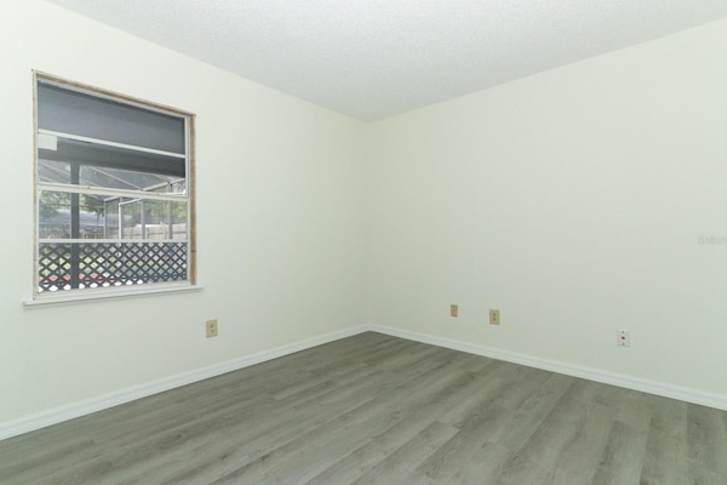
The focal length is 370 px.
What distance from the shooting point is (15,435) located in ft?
6.25

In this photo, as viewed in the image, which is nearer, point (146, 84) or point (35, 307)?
point (35, 307)

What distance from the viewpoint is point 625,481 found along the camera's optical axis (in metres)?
1.61

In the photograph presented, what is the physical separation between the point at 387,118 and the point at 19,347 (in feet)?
11.4

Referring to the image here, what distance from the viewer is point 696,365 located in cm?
239

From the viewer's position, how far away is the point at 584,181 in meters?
2.77

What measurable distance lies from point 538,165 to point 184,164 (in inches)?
107

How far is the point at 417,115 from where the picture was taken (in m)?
3.73

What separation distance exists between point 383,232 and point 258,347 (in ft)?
5.75

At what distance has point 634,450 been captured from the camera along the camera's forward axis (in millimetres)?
1836

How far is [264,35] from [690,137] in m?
2.77

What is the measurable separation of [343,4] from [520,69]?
1.56m

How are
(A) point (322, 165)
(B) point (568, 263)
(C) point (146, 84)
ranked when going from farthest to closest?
(A) point (322, 165)
(B) point (568, 263)
(C) point (146, 84)

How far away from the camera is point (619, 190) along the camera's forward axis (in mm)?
2631

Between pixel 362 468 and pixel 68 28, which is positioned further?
pixel 68 28

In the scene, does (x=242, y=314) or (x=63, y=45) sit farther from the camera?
(x=242, y=314)

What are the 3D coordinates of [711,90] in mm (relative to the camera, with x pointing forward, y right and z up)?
(2322, 2124, 930)

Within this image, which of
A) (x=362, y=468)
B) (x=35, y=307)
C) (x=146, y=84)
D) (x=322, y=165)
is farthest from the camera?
(x=322, y=165)

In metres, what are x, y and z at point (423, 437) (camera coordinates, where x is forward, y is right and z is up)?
(1.94, 0.31, -1.01)

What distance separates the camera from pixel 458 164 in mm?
3446

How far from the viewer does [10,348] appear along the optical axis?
6.28 ft

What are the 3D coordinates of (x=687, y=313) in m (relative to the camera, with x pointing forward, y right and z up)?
(2.42, 2.05, -0.45)

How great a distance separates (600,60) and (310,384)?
3091 mm
